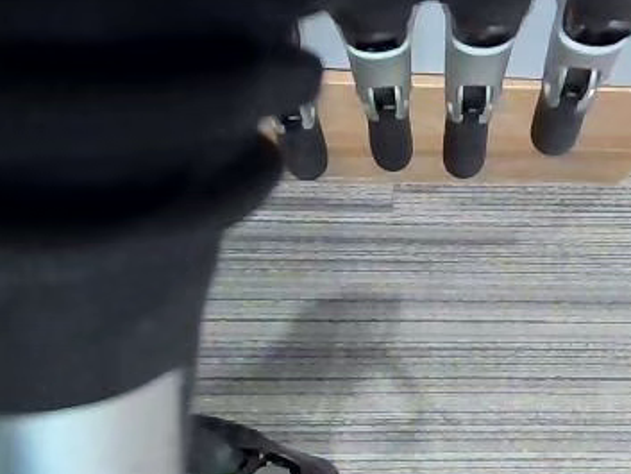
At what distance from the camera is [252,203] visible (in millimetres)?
76

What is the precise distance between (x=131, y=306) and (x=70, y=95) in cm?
3.1

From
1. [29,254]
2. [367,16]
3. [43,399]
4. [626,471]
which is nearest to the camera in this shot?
[29,254]

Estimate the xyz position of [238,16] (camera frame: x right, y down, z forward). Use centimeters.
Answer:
(-0.8, -2.2, 5.8)

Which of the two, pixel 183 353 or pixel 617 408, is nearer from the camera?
pixel 183 353

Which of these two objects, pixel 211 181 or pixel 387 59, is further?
pixel 387 59

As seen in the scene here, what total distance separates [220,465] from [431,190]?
372 mm

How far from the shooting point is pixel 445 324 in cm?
59.2

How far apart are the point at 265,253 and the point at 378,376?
0.601 ft

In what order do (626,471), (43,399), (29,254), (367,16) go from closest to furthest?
1. (29,254)
2. (367,16)
3. (43,399)
4. (626,471)

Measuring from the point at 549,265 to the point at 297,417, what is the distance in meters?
0.319

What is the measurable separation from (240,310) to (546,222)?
35.7cm

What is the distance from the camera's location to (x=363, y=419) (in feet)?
1.857

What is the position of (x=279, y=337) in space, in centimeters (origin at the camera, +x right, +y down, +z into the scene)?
(-3.7, 10.6, 60.0)

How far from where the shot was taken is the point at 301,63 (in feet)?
0.224

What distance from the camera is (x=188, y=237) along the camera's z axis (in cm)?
7.4

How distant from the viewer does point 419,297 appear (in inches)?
23.77

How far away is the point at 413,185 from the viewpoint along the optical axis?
0.652m

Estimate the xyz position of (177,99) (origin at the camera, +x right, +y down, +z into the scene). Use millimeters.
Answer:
(-14, -14, 61)

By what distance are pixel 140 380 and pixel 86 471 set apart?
0.031m

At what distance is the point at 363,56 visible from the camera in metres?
0.139

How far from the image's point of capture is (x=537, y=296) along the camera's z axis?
0.593m
